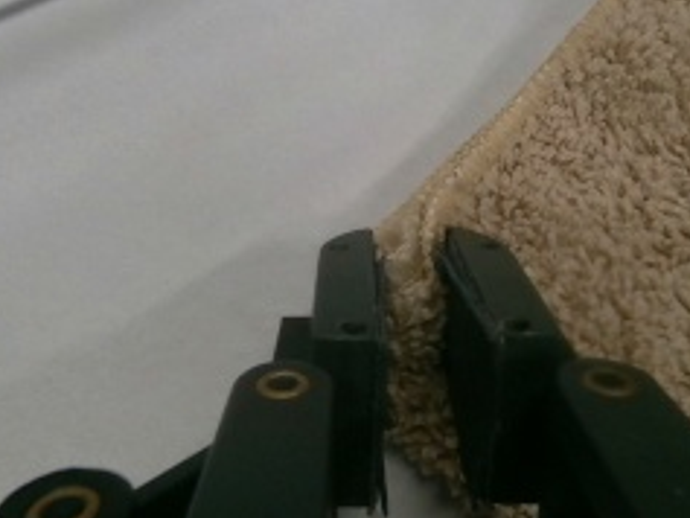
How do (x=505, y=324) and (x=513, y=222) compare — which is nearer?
(x=505, y=324)

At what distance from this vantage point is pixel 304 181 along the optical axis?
123 millimetres

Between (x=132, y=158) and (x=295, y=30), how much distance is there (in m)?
0.047

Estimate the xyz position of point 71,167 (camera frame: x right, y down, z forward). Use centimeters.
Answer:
(-5.1, -1.7, 11.7)

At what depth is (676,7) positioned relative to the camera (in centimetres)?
12.1

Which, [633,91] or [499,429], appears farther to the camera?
[633,91]

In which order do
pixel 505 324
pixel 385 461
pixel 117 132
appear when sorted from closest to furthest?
pixel 505 324 < pixel 385 461 < pixel 117 132

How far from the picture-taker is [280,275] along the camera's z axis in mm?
114

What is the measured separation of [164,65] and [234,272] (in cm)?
4.9

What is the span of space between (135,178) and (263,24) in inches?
1.86

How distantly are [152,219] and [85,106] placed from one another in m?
0.029

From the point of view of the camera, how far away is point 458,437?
83 millimetres

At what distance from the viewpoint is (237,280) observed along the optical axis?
0.112 m

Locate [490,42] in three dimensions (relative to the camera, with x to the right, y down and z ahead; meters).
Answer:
(0.034, -0.051, 0.147)

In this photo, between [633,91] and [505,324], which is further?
[633,91]

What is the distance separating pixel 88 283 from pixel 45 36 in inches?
2.22

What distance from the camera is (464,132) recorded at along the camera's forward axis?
0.442ft

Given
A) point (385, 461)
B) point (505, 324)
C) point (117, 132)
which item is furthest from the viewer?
point (117, 132)

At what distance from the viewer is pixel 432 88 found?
139mm

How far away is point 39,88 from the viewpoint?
0.123 metres

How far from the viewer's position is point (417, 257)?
9.4 cm

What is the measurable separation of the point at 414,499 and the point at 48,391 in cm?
6.0

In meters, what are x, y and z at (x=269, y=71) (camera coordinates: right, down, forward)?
(-0.016, -0.040, 0.133)
